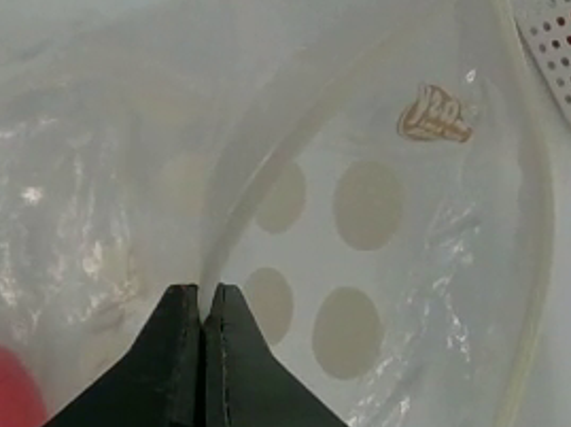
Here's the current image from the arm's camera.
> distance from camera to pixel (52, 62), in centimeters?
That's 36.6 cm.
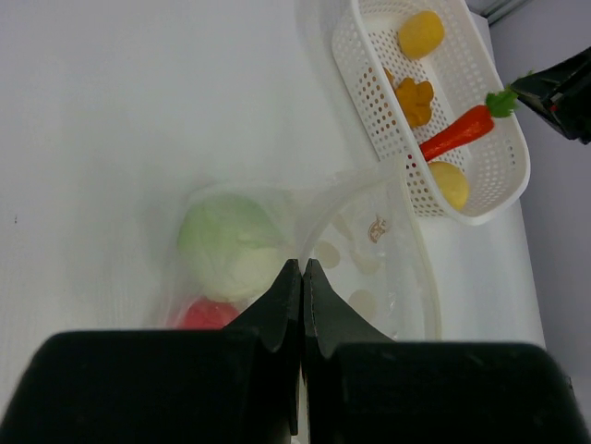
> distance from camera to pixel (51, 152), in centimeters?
That's 31.8 cm.
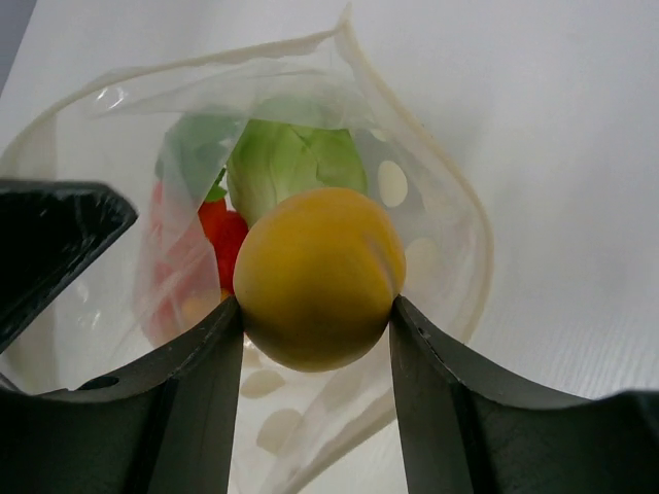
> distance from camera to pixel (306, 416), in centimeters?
That's 30.2 cm.
